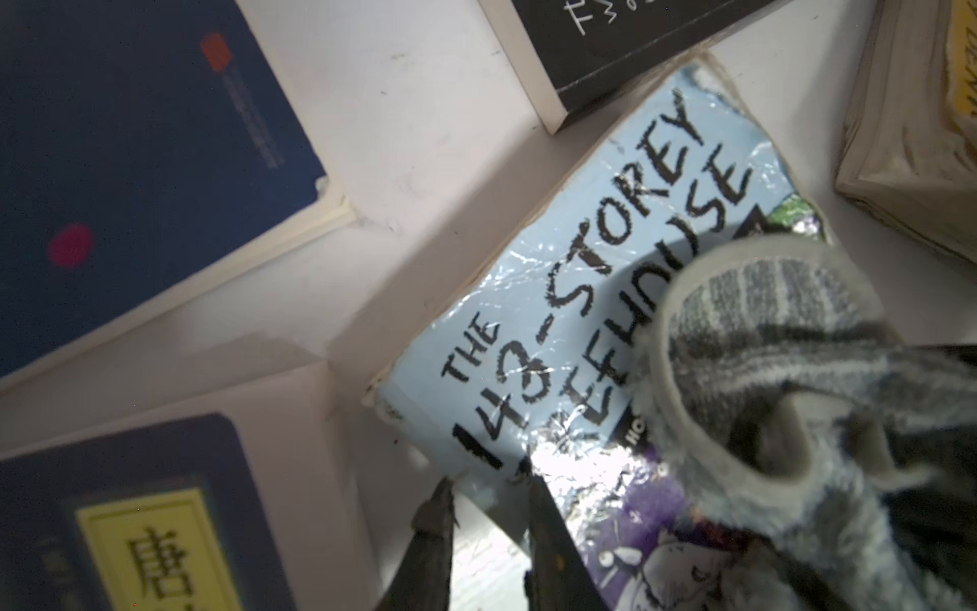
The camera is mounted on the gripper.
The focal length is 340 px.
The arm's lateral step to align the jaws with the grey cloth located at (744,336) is 7.1 cm right.
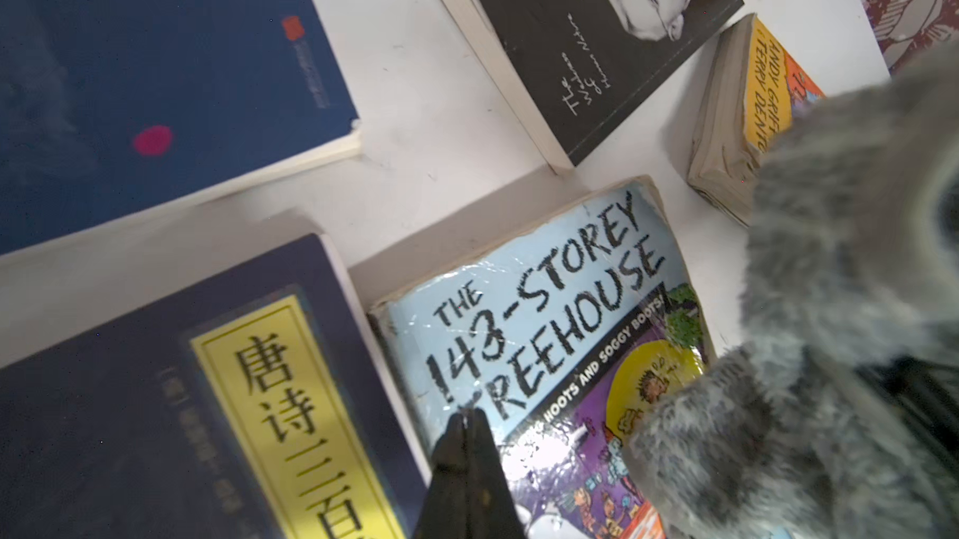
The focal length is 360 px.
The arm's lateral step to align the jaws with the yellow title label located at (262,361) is 5.8 cm left.
